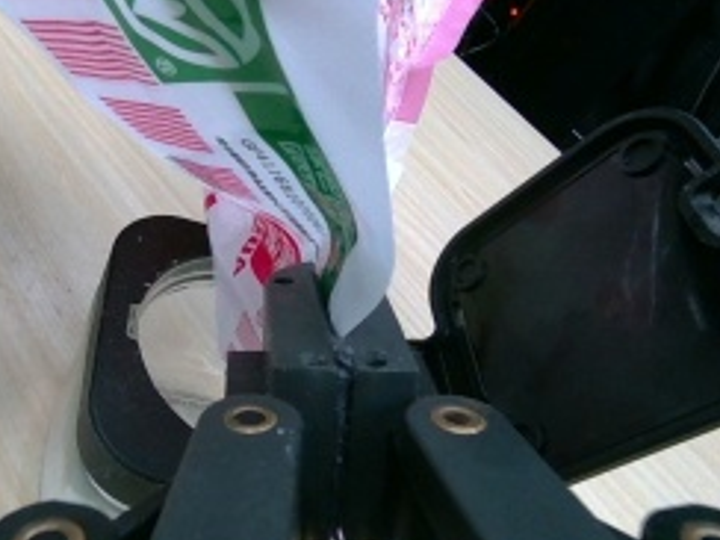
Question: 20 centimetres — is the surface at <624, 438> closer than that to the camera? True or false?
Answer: True.

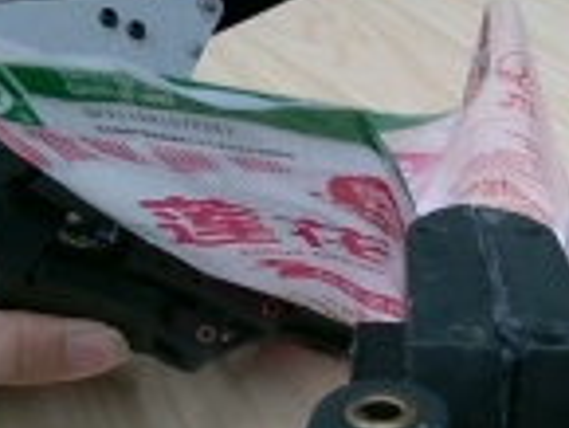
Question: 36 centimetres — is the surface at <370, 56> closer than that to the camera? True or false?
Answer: False.

